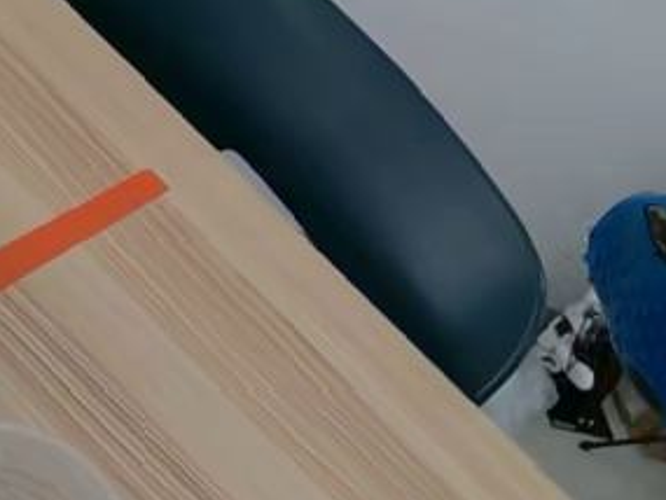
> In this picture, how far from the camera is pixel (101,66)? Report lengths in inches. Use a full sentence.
In this image, the depth of pixel (101,66) is roughly 24.0 in.
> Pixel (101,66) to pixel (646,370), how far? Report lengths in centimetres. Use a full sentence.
The distance of pixel (101,66) from pixel (646,370) is about 55.6 cm.
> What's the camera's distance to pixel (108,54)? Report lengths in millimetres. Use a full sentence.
The distance from the camera to pixel (108,54) is 624 mm.
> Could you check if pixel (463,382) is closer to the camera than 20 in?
No
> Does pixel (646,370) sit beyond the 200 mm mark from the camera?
No
